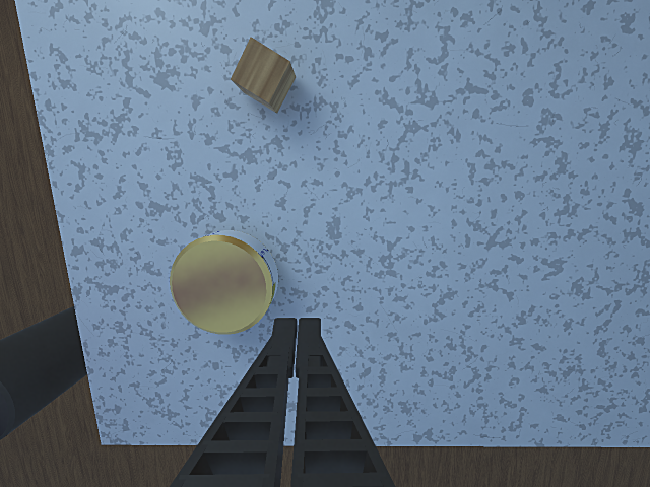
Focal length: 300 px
nearest to cam (point (478, 481)|the can @ (223, 281)): the can @ (223, 281)
measured depth of the cube @ (263, 75): 21.4 centimeters
range to point (203, 387): 29.9 centimeters
viewer distance to point (235, 31): 23.9 centimeters
lens-to-point (505, 296) distance: 27.2 centimeters
viewer distance to point (584, 136): 24.4 centimeters
